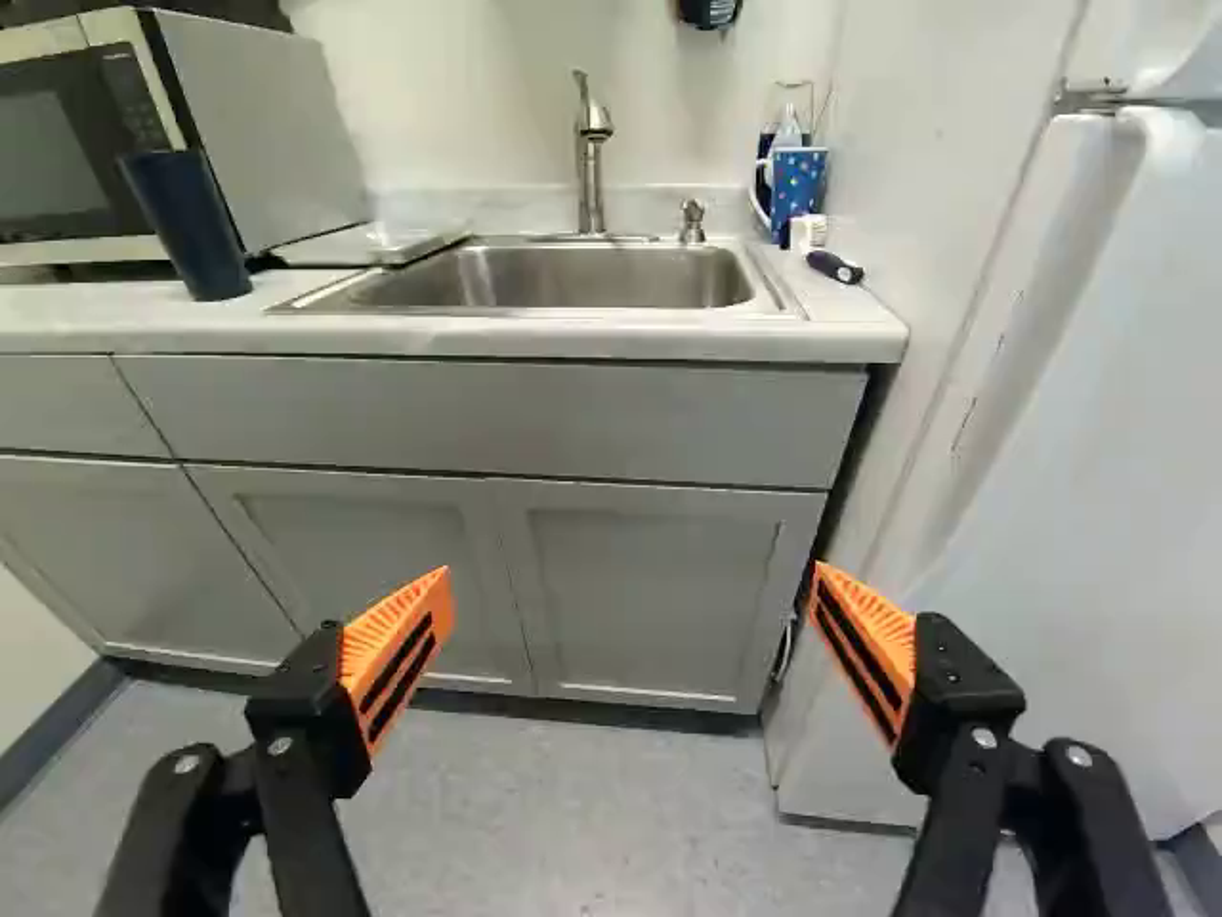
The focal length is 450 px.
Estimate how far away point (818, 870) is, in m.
0.718
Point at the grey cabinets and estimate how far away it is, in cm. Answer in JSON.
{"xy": [650, 583], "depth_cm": 68.1}
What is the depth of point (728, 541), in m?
0.618
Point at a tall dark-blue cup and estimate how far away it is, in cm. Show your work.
Position in the image: (184, 224)
Edges: (159, 237), (223, 205)
Size in the image = sqrt((223 - 159)^2 + (237 - 205)^2) = 72 px
Physical size ≈ 8.2 cm
Distance from the camera = focal length * physical size / size in the image = 450 * 8.2 / 72 = 51.2 cm
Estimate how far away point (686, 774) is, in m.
0.837
